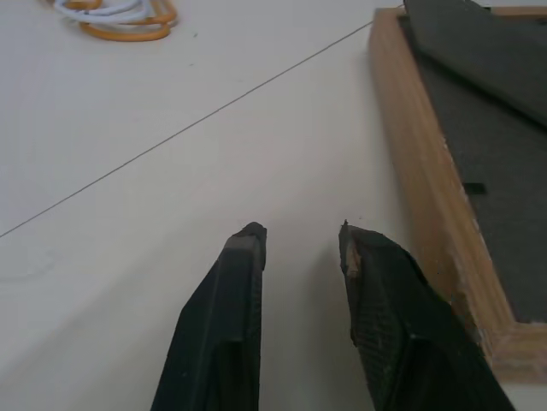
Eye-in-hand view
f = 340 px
Camera-to-spot at 338,152 range? (Unit: centimetres) Return JSON. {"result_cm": 15.8}
Which of the spot at 526,320 and the spot at 433,57 is at the front, depth-wise? Return JSON. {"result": "spot at 526,320"}
Could you work out the distance between the spot at 433,57 and the spot at 526,320? (Unit: centimetres) Return JSON. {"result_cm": 10.8}
From where the camera is, is the spot at 502,257 the more distant one compared to the spot at 460,104? Return JSON. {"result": false}
I need to know which is nearer the camera, the spot at 117,43 or the spot at 497,234. Return JSON. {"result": "spot at 497,234"}
